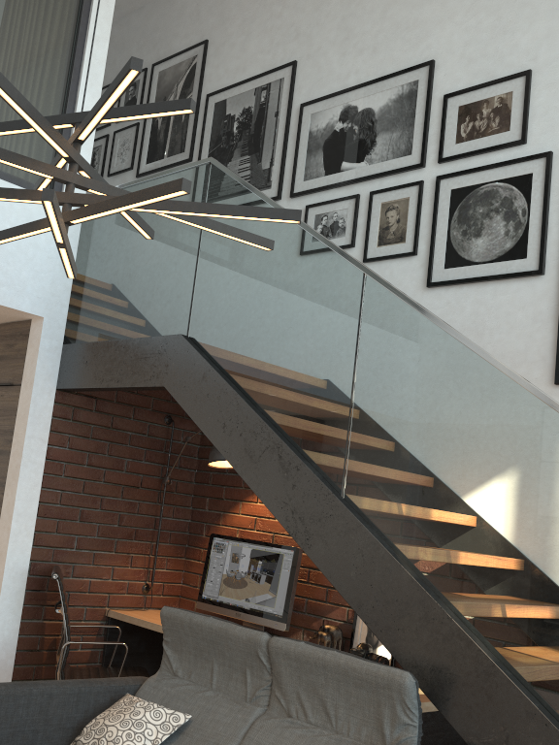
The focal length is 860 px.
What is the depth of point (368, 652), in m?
4.264
